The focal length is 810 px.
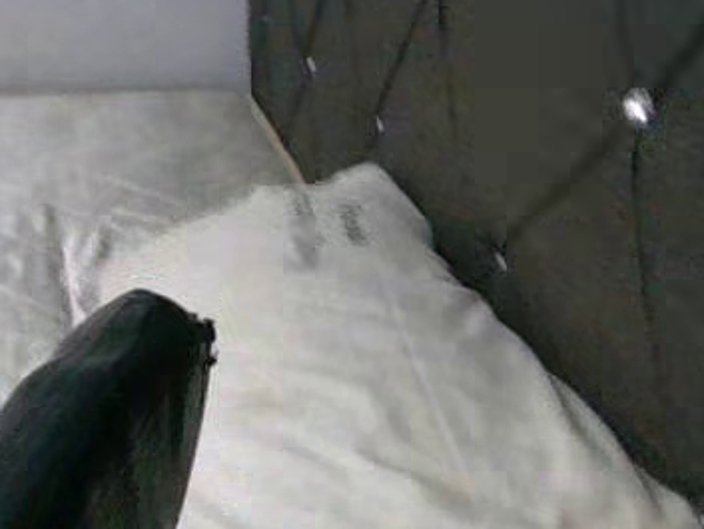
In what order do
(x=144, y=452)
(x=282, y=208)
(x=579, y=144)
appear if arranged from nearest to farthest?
1. (x=144, y=452)
2. (x=579, y=144)
3. (x=282, y=208)

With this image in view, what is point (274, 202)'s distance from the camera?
74.0 cm

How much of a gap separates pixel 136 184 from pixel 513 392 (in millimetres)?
775

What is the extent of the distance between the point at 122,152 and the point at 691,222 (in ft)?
3.179

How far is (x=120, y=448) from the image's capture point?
7.3 centimetres

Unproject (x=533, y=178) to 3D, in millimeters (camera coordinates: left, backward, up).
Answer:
(-127, -561, 59)

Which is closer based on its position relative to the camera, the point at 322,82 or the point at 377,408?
the point at 377,408

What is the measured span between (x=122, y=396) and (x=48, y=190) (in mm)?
1093

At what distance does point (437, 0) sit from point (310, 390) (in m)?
0.364

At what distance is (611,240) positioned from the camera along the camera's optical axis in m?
0.476

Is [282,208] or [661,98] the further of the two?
[282,208]

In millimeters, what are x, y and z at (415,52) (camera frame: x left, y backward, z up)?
(-59, -739, 189)

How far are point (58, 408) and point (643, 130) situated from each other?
419mm

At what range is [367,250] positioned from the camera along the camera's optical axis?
640 millimetres

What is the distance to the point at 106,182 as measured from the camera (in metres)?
1.133

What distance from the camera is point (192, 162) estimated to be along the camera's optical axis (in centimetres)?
120.2

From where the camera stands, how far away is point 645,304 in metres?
0.451

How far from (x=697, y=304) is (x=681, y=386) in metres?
0.049

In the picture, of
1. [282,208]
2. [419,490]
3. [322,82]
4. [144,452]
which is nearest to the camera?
[144,452]

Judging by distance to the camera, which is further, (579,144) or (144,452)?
(579,144)

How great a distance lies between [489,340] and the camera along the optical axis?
1.758ft

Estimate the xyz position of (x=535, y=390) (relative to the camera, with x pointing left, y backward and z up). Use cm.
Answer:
(-11.3, -49.1, -7.7)

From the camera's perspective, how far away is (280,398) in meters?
0.491
